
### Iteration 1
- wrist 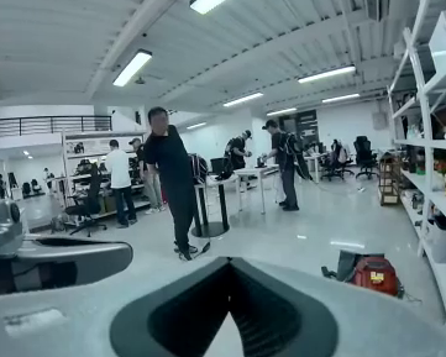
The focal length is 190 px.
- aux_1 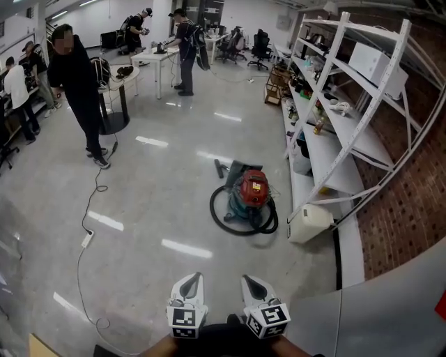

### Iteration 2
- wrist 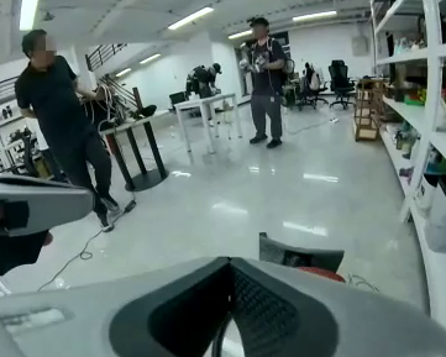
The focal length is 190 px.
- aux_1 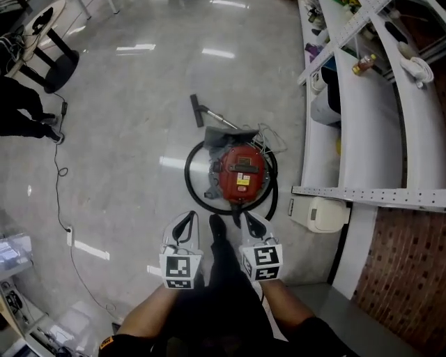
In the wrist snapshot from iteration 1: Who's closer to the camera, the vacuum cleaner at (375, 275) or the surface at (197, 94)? I'd say the vacuum cleaner at (375, 275).
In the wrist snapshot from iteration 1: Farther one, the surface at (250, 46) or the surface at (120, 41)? The surface at (250, 46) is further.
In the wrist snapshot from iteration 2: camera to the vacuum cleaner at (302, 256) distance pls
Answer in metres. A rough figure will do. Depth: 0.5 m.
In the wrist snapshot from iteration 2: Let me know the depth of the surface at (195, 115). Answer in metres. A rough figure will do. About 5.5 m.
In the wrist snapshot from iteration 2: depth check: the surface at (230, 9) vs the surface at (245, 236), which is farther The more distant is the surface at (230, 9).
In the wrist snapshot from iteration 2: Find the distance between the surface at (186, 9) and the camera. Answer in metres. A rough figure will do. Somewhere near 3.1 m.
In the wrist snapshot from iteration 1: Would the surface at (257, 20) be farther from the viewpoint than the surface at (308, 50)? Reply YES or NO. NO
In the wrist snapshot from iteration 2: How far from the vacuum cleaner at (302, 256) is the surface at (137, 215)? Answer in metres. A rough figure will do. 1.5 m
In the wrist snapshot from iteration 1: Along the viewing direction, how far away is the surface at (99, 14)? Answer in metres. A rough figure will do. 1.5 m or so.
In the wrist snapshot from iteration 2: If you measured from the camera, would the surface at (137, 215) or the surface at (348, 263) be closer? It looks like the surface at (348, 263) is nearer.
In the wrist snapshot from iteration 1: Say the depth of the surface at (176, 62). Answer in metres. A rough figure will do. 2.9 m or so.
